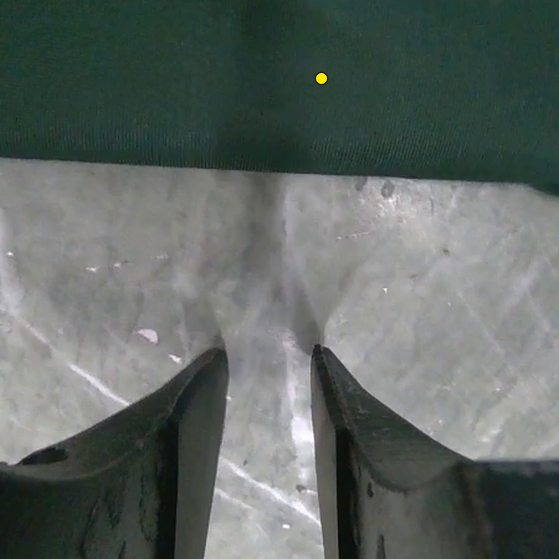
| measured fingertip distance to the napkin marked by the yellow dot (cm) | 7.4 |
